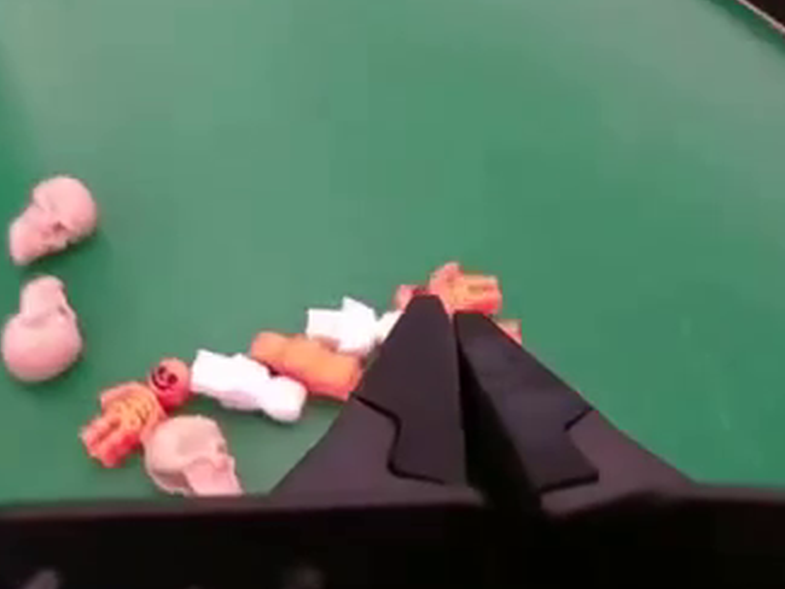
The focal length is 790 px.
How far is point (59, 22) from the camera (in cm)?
34.5
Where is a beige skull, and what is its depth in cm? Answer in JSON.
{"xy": [192, 469], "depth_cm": 21.4}
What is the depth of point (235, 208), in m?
0.29
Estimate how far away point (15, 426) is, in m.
0.23
